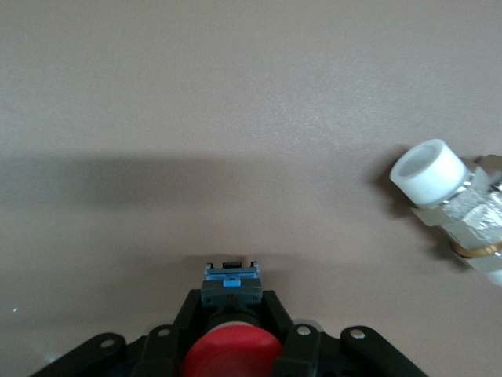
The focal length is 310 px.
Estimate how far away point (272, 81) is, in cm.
18.4
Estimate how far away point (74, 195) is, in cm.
18.4
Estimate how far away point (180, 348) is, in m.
0.112
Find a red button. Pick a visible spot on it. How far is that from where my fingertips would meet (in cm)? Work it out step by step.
Where the fingertips would meet: pixel (234, 306), depth ≈ 16.4 cm
Red button: pixel (232, 357), depth ≈ 10.7 cm
Ahead = object depth − fingertip depth = 10.7 − 16.4 = -5.7 cm
Right of the fingertips ≈ 0.3 cm
Down from the fingertips ≈ -0.4 cm
Distance = √(ahead² + right² + down²) = √((-5.7)² + 0.3² + (-0.4)²) = 5.7 cm
